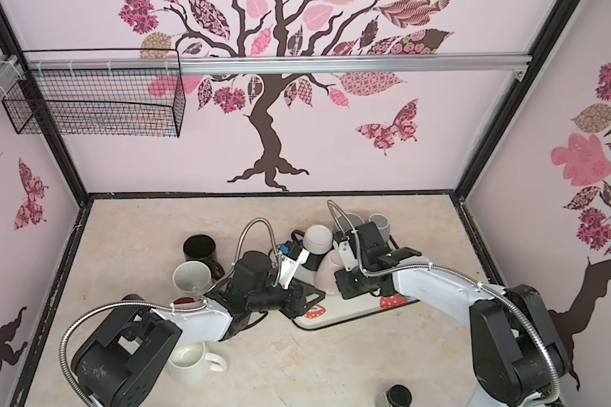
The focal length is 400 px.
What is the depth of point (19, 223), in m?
0.947
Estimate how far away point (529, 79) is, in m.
0.957
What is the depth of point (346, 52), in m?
0.949
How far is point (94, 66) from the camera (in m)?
0.919
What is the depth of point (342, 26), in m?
0.901
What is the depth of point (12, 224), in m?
0.934
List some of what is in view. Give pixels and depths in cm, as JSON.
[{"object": "diagonal aluminium rail", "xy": [7, 73], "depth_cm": 84.5}, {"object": "horizontal aluminium rail back", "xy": [257, 64], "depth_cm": 94.5}, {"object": "black wire basket", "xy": [76, 92], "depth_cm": 96.2}]
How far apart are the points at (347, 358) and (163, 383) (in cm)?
41.5
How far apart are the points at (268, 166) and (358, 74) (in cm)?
35.8
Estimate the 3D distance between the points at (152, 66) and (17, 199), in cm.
45.2
